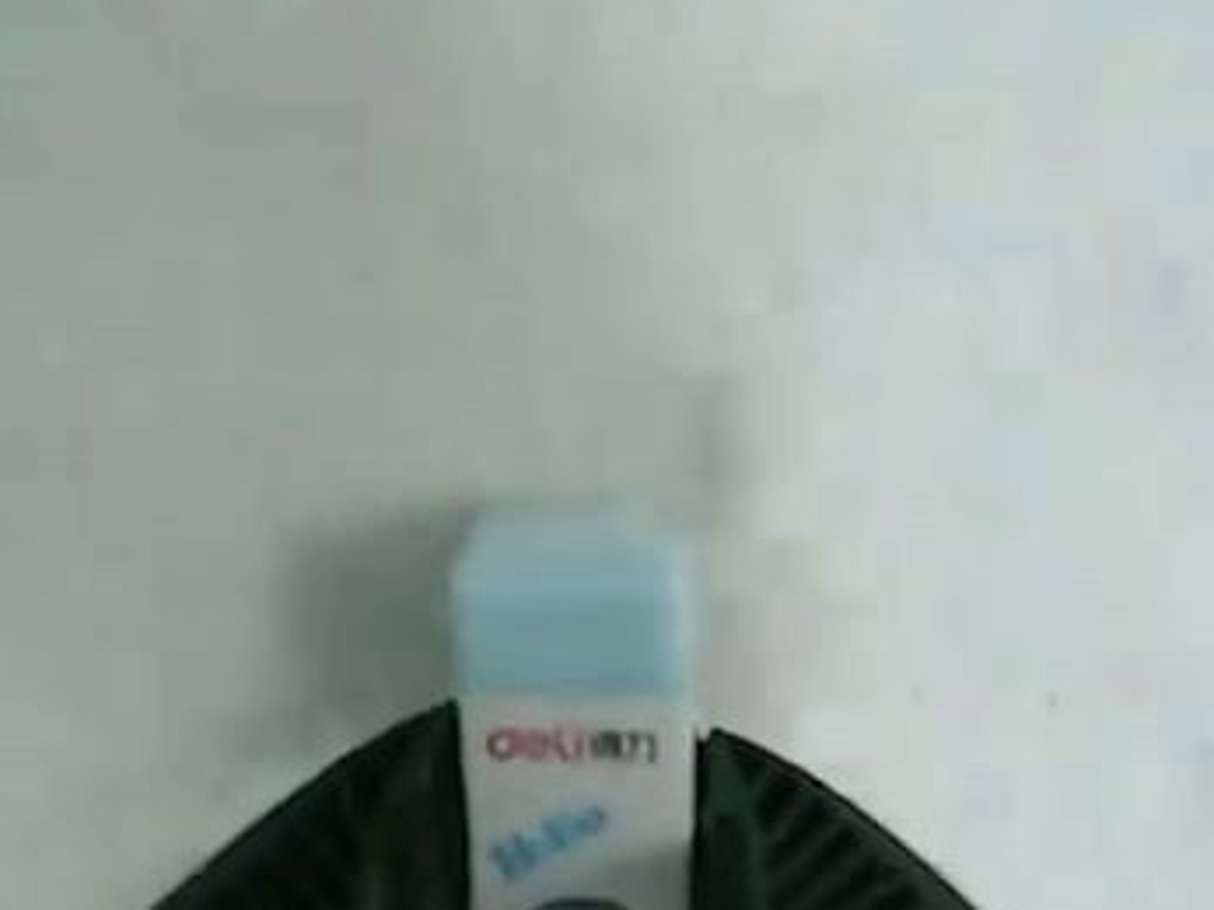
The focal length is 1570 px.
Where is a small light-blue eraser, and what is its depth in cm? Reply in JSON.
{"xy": [572, 600], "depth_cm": 12.1}
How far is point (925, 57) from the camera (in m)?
0.14
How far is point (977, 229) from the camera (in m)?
0.15
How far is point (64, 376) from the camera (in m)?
0.14
